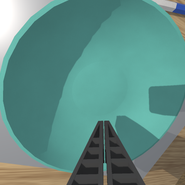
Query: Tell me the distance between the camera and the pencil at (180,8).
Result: About 13.4 centimeters.
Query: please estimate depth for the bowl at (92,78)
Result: About 14.8 centimeters.
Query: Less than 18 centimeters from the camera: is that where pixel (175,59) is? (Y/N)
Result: Y.
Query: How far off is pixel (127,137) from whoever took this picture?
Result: About 16.9 centimeters.
